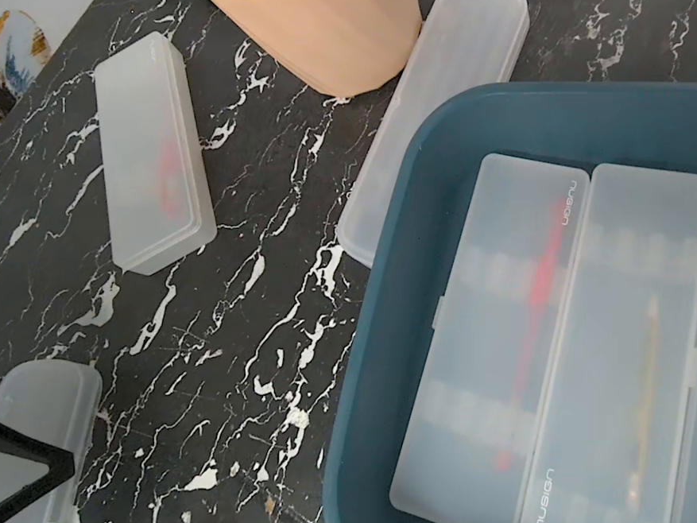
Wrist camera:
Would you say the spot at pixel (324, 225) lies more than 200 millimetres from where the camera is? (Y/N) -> Y
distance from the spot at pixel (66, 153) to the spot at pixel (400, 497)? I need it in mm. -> 420 millimetres
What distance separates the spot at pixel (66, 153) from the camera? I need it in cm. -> 53.9 centimetres
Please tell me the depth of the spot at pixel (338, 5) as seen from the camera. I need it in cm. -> 32.2 centimetres
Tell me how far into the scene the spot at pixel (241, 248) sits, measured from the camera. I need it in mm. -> 421 millimetres
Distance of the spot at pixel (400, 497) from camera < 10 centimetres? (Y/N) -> N
